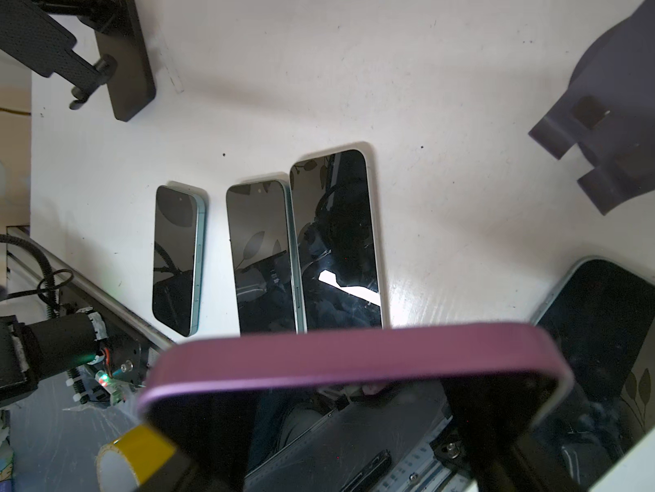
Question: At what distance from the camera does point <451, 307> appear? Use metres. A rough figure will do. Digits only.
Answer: 0.18

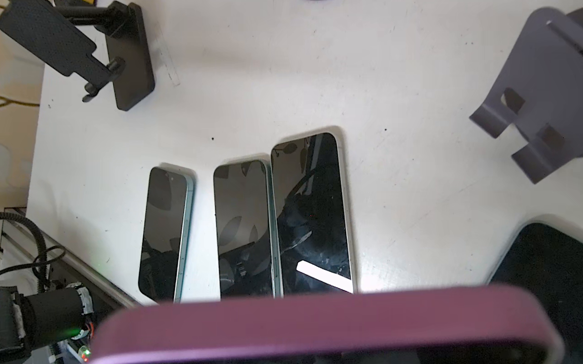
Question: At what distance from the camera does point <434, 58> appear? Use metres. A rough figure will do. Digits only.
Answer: 0.22

